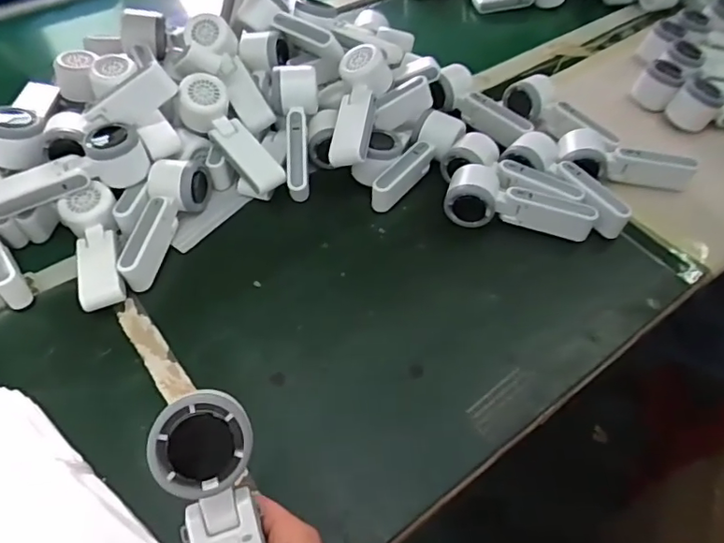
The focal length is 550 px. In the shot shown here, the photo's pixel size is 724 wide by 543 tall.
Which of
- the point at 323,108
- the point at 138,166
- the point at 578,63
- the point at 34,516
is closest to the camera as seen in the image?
the point at 34,516

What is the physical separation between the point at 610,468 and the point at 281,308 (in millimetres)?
998

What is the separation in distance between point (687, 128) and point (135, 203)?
733 millimetres

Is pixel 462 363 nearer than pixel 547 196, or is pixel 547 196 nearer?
pixel 462 363

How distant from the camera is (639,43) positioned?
874mm

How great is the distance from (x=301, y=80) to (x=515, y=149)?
0.891 feet

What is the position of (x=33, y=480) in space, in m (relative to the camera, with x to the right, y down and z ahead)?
(-0.252, 0.160, 0.421)

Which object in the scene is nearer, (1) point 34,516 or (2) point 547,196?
(1) point 34,516

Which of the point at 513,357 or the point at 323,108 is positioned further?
the point at 323,108

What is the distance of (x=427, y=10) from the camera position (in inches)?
41.81

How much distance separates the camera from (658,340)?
3.304ft

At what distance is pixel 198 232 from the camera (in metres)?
0.630

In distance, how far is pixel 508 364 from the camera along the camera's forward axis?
1.751ft

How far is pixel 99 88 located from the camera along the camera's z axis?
2.180 feet

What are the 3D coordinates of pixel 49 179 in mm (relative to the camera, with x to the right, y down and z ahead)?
(-329, -97, 577)

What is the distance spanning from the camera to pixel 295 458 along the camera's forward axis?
1.549 ft

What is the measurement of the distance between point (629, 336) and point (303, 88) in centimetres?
45.6

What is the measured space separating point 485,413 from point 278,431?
188 mm

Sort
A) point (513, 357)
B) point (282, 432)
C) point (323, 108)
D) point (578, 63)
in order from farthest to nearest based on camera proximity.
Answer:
point (578, 63) → point (323, 108) → point (513, 357) → point (282, 432)

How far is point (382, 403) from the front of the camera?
0.505 metres

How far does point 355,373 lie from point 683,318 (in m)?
0.692

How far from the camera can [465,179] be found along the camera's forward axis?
64.2 cm

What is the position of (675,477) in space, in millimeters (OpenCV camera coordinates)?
(450, 296, 789)
